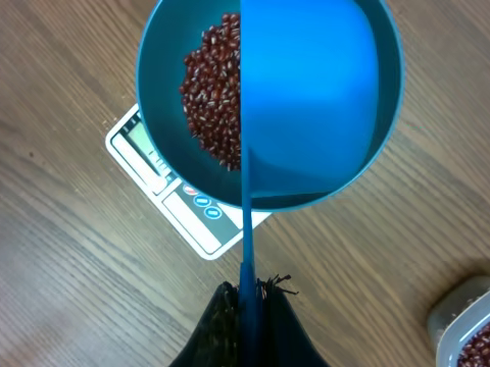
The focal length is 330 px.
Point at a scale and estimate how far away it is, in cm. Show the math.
Pixel: (206, 220)
Edges: (114, 125), (232, 245)
Size in the image = sqrt((232 - 114)^2 + (245 - 125)^2) = 168 px
True size ≈ 15.3 cm
Depth = focal length * true size / size in the image = 330 * 15.3 / 168 = 30.1 cm
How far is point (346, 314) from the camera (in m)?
0.317
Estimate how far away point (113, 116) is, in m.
0.316
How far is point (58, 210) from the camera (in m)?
0.325
